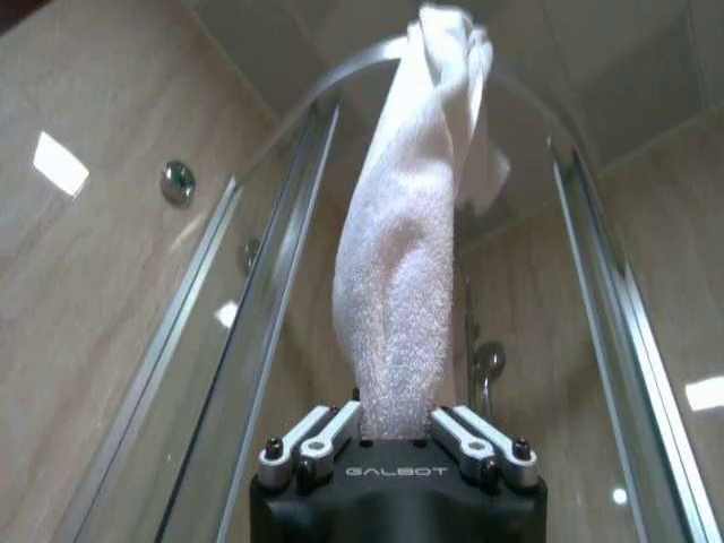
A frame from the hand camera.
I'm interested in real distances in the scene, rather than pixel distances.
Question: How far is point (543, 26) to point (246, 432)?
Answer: 1.150 m.

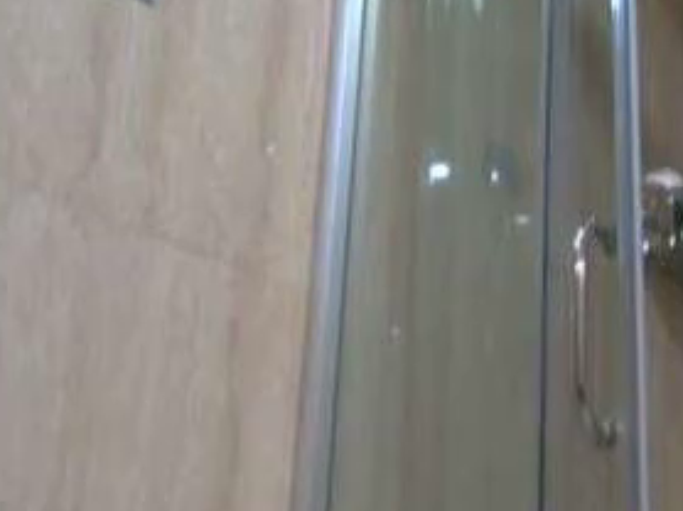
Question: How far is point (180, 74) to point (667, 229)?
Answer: 0.886 m.

